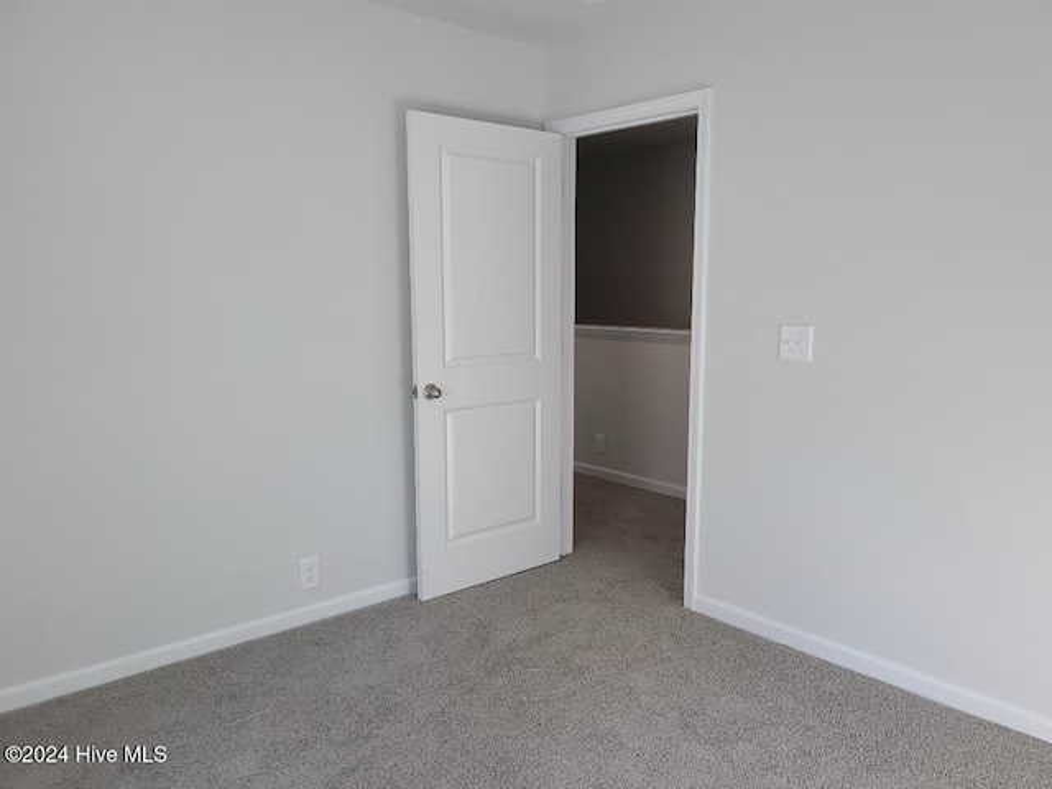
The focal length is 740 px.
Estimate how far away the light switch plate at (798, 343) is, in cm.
256.8
